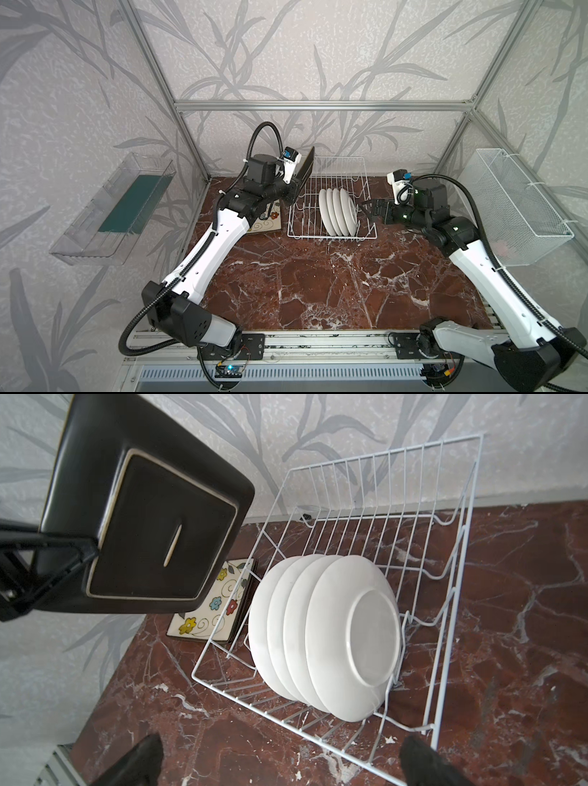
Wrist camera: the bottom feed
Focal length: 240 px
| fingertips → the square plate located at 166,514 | 222 millimetres |
